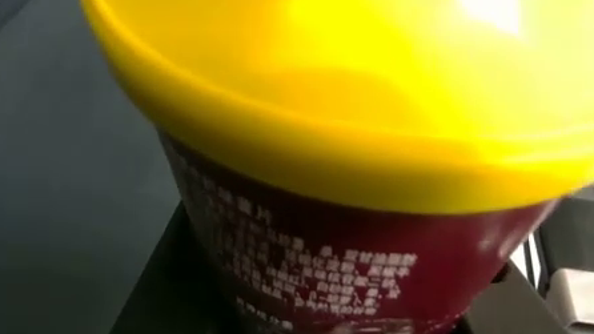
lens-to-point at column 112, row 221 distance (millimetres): 243
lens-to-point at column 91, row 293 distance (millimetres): 219
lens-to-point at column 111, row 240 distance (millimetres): 237
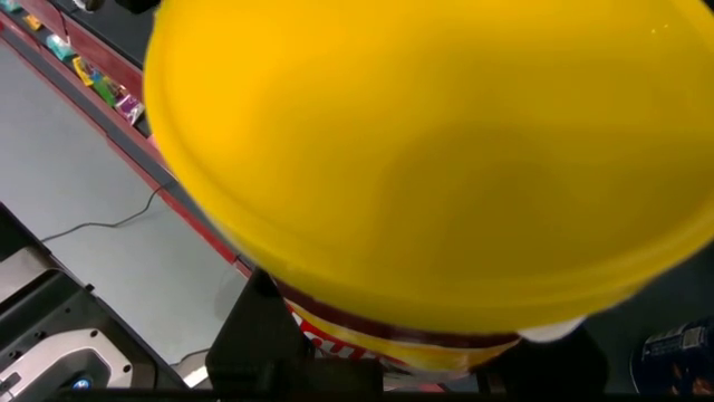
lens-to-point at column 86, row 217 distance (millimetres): 1386
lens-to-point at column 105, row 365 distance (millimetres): 394
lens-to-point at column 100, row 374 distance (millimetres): 399
